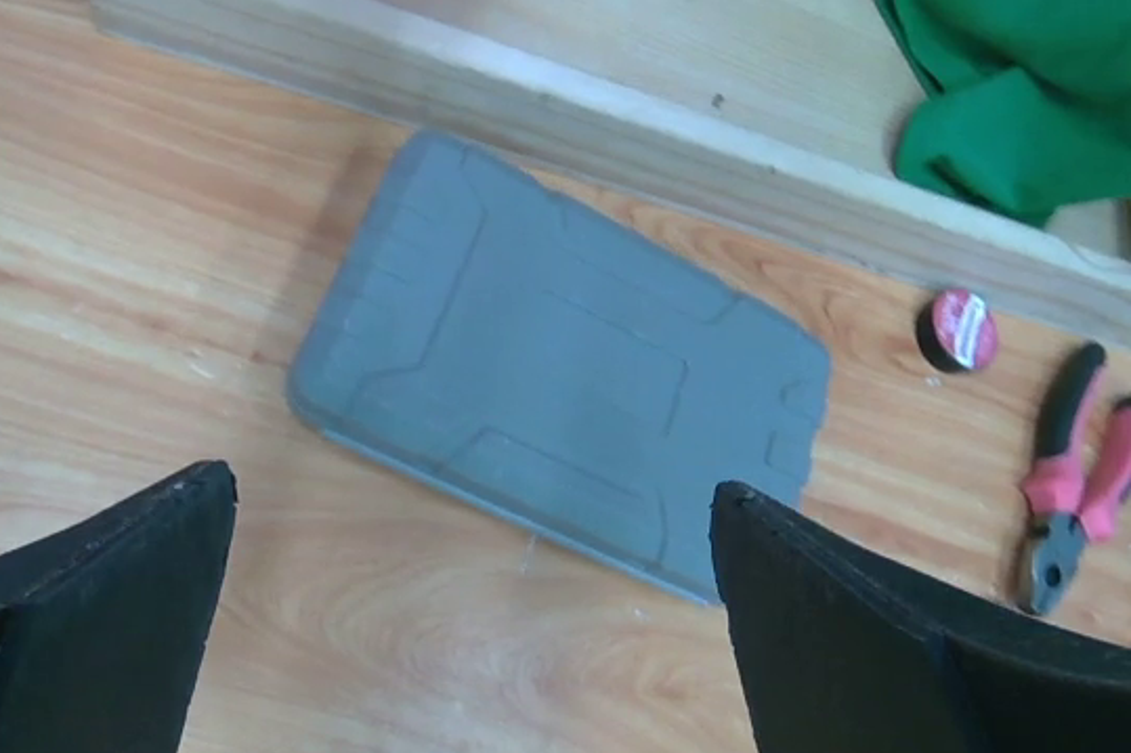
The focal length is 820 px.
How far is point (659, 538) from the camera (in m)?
0.295
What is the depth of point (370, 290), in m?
0.280
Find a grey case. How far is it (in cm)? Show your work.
Pixel: (508, 349)
Edges: (344, 264), (800, 488)
Size in pixels = sqrt((800 - 344)^2 + (488 - 264)^2) = 508 px
Physical size: about 19.4 cm
Distance from the camera = focal length * physical size / size in pixels = 820 * 19.4 / 508 = 31.3 cm
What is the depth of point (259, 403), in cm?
30.8
